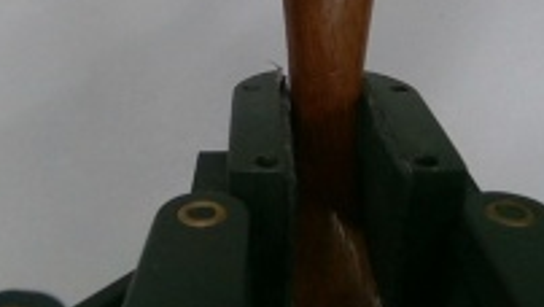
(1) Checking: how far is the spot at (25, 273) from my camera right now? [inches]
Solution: 6.1 in
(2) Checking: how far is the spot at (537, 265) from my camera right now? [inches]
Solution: 2.6 in
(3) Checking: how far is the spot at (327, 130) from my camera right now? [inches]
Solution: 3.7 in
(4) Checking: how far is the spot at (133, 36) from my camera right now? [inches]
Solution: 6.6 in
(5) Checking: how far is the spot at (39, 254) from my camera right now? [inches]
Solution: 6.1 in
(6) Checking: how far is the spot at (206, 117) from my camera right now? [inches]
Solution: 6.5 in
